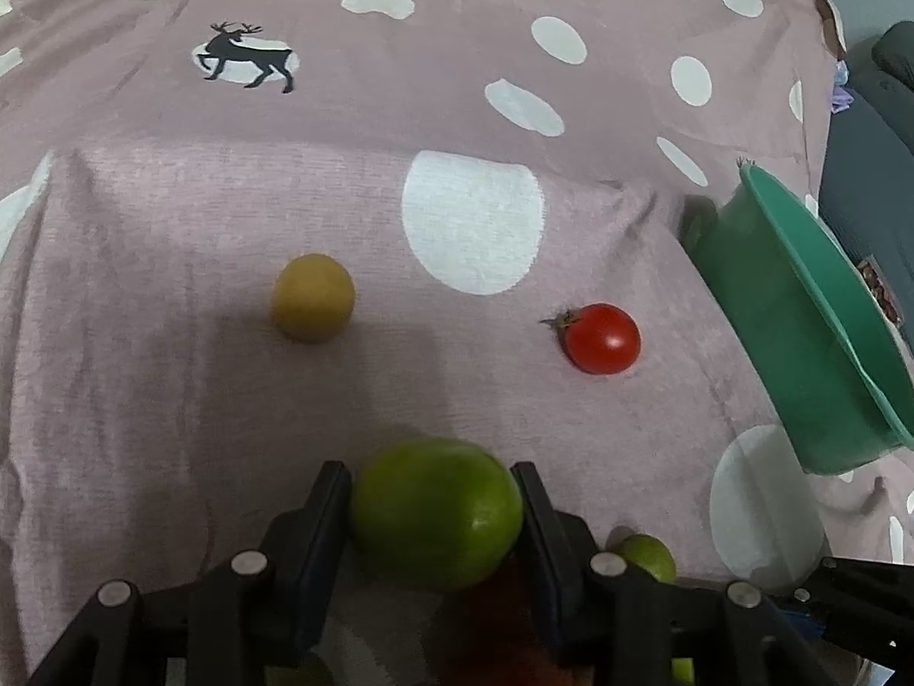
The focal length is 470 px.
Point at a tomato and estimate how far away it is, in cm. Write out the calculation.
Location: (599, 336)
Edge pixels: (584, 307), (618, 372)
Span in the image = sqrt((618 - 584)**2 + (372 - 307)**2) = 73 px
True span ~ 2.9 cm
Depth = focal length * true span / span in the image = 470 * 2.9 / 73 = 18.7 cm
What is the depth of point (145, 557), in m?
0.089
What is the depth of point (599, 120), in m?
0.352
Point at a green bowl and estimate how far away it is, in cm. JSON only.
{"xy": [815, 336], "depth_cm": 15.2}
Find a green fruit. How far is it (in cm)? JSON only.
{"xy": [434, 514], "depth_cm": 8.5}
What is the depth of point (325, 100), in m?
0.221
